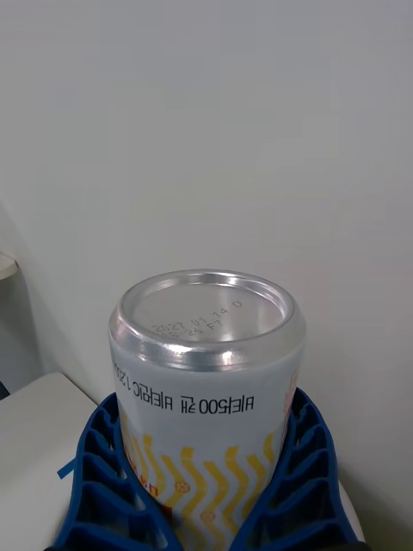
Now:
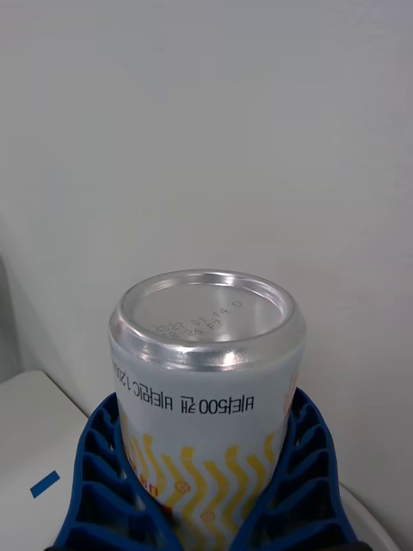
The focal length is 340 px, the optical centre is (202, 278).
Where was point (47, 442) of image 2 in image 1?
[69, 433]
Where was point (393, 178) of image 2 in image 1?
[301, 209]
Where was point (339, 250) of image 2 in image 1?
[275, 259]
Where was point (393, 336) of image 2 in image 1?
[317, 318]
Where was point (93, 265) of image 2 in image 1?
[102, 276]
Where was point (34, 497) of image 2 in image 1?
[61, 478]
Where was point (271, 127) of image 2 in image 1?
[222, 173]
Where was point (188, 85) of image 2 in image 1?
[164, 141]
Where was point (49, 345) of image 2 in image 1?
[67, 348]
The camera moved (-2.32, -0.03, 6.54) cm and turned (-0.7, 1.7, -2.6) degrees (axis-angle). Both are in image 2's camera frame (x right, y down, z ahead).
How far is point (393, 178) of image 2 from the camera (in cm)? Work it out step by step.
Match in image 1: (301, 209)
Lens distortion: small
Without the rotation = (301, 209) rotated by (0.7, -1.7, 2.6) degrees = (293, 210)
Disparity in x = 293 - 393 = -100 px
Pixels from centre = 293 - 202 = 91 px
Depth = (focal length * move right - pixels from centre * move ahead) / disparity = (340 * (-2.32) - 91 * 6.54) / (-100) = (-788.8 - 595.14) / (-100) = -1383.94 / (-100) = 13.8 cm
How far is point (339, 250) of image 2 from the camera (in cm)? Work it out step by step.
Match in image 1: (275, 259)
Lens distortion: small
Without the rotation = (275, 259) rotated by (0.7, -1.7, 2.6) degrees = (265, 258)
Disparity in x = 265 - 339 = -74 px
Pixels from centre = 265 - 202 = 63 px
Depth = (focal length * move right - pixels from centre * move ahead) / disparity = (340 * (-2.32) - 63 * 6.54) / (-74) = (-788.8 - 412.02) / (-74) = -1200.82 / (-74) = 16.2 cm
